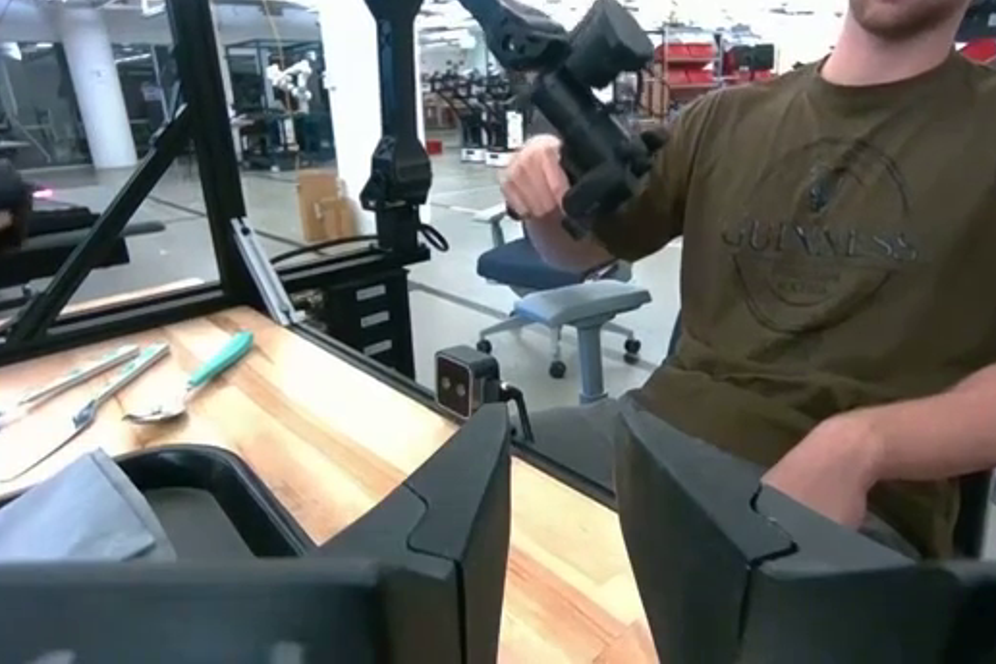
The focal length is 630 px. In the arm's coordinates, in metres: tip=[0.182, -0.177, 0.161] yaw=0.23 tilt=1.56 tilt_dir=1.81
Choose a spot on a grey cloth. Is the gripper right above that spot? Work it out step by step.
Grey cloth: pixel (82, 518)
Spot straight below the gripper: below the image
Gap right in the image ≈ -0.248 m
Gap up in the image ≈ 0.182 m
Image right, in the arm's axes = (cos(yaw), sin(yaw)) = (cos(0.23), sin(0.23)) = (0.974, 0.228)
Image up, in the arm's axes = (-sin(yaw), cos(yaw)) = (-0.228, 0.974)
Move = gap right × image right + gap up × image up = -0.248 × (0.974, 0.228) + 0.182 × (-0.228, 0.974) = (-0.283, 0.121) m
Target = tip + move = (0.182, -0.177) + (-0.283, 0.121) = (-0.101, -0.056) m
Length of the move = √((-0.283)² + 0.121²) = 0.308 m
Lined up (within 0.02 m)? 0.308 ≥ 0.02, so no
